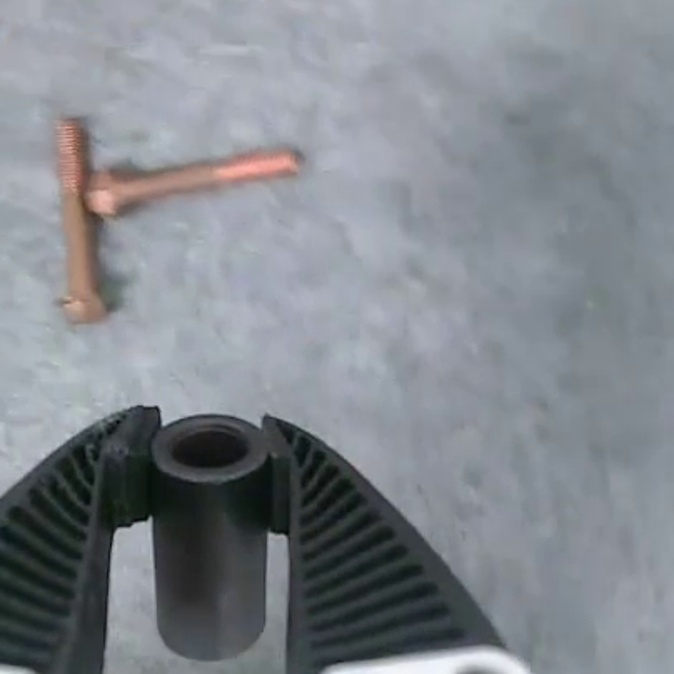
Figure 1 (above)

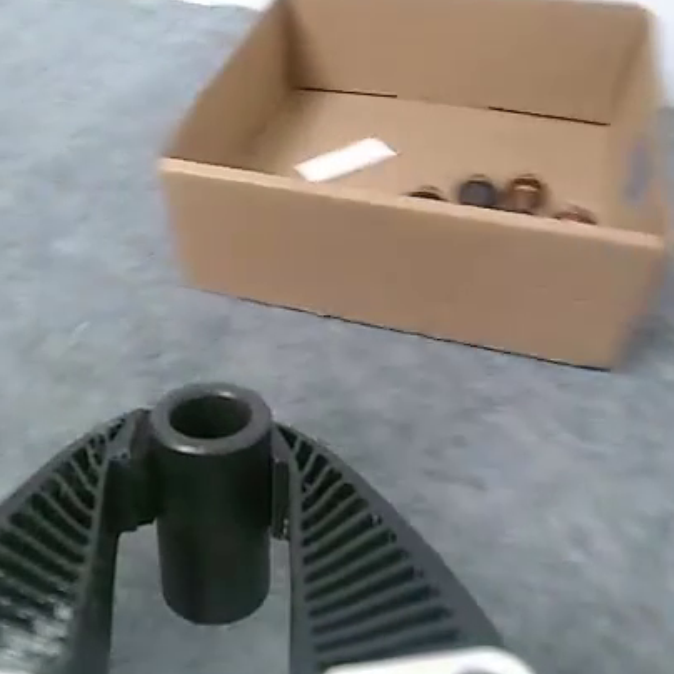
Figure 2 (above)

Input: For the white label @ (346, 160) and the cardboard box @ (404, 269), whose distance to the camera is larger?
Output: The white label.
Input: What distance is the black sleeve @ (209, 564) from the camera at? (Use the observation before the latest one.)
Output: 12 centimetres.
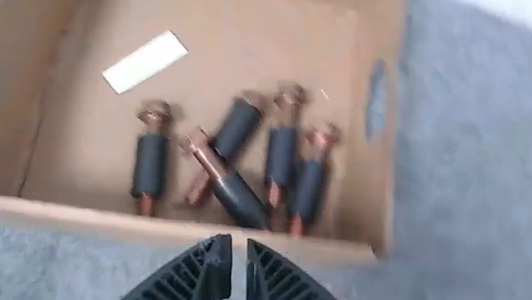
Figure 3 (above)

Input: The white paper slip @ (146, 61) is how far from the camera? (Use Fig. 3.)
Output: 27 centimetres.
